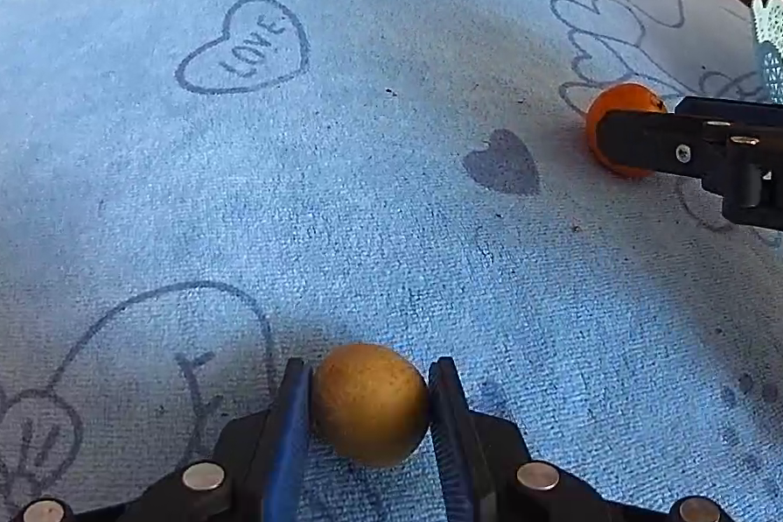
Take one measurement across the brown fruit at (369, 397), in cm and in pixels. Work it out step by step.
Physical size ~ 2.8 cm
Opposite edges: (369, 343), (369, 468)
Size in the image = 468 - 343 = 125 px
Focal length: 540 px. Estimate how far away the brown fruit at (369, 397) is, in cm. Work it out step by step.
Depth = focal length * physical size / size in the image = 540 * 2.8 / 125 = 12.1 cm
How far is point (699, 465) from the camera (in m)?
0.126
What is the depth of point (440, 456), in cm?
10.3
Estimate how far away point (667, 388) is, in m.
0.145
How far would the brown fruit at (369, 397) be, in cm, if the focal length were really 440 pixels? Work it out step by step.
Depth = focal length * physical size / size in the image = 440 * 2.8 / 125 = 9.9 cm
